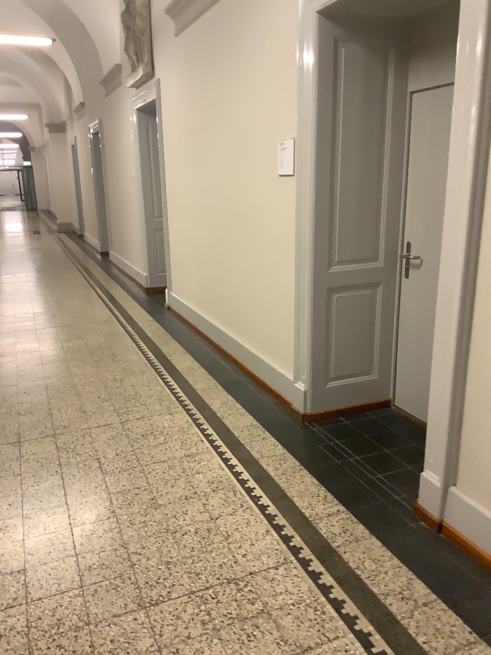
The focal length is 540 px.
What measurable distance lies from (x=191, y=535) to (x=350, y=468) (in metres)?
0.96

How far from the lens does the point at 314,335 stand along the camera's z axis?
10.9ft

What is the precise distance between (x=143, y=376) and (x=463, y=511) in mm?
2652

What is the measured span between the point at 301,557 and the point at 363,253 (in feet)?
6.15

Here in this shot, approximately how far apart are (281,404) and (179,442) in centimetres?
82

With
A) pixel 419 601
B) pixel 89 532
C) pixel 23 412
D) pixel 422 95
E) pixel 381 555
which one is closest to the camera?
pixel 419 601

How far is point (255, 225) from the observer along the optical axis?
3934 millimetres

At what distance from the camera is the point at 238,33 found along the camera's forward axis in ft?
12.7

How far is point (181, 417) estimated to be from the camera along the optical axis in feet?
11.6

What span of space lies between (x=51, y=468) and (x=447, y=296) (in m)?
2.19

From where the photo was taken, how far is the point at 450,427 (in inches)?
89.6

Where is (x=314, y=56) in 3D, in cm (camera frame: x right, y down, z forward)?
(38, -144, 295)

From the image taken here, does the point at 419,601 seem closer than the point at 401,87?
Yes

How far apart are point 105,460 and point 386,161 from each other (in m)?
2.37

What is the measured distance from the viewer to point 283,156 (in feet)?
11.2

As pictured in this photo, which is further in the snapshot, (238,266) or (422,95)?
(238,266)

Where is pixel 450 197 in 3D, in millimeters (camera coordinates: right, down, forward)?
(791, -474, 2084)

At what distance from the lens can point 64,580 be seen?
2.10 meters

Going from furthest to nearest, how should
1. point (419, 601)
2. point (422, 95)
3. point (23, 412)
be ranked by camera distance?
point (23, 412)
point (422, 95)
point (419, 601)

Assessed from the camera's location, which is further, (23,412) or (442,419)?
(23,412)

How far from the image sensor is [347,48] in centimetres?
299

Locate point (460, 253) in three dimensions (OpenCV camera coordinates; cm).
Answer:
(81, -25, 204)

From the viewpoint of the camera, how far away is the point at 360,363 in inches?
140
